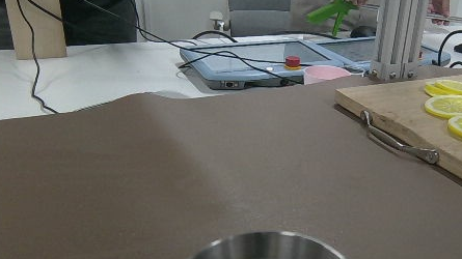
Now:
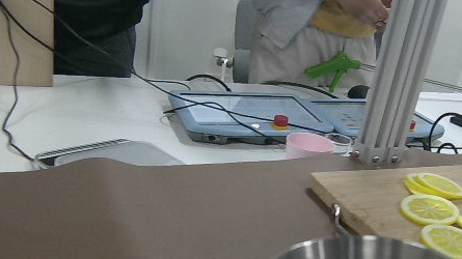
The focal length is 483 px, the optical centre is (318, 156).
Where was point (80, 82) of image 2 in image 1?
[92, 50]
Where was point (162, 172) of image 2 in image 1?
[199, 102]
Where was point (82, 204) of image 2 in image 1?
[137, 130]
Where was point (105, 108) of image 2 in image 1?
[122, 69]
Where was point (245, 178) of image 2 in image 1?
[276, 100]
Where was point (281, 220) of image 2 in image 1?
[318, 128]
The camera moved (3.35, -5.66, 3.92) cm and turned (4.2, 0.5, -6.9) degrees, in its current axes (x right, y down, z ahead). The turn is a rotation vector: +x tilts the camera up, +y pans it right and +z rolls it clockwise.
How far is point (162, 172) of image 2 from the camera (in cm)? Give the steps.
Same point in image 1: (199, 102)
Lens distortion: small
With the camera's turn undone = (199, 102) rotated by (-4.2, -0.5, 6.9) degrees = (201, 123)
Disparity in y = 123 − 172 = -49 px
Pixels from centre = 123 − 156 = -33 px
Depth = (focal length × move down − pixels from centre × move ahead) ÷ disparity = (483 × (-5.66) − (-33) × 3.92) ÷ (-49) = (-2733.78 − (-129.36)) ÷ (-49) = -2604.42 ÷ (-49) = 53.2 cm
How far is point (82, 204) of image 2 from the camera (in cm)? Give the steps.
Same point in image 1: (137, 130)
Lens distortion: small
With the camera's turn undone = (137, 130) rotated by (-4.2, -0.5, 6.9) degrees = (135, 144)
Disparity in y = 144 − 204 = -60 px
Pixels from centre = 144 − 156 = -12 px
Depth = (focal length × move down − pixels from centre × move ahead) ÷ disparity = (483 × (-5.66) − (-12) × 3.92) ÷ (-60) = (-2733.78 − (-47.04)) ÷ (-60) = -2686.74 ÷ (-60) = 44.8 cm
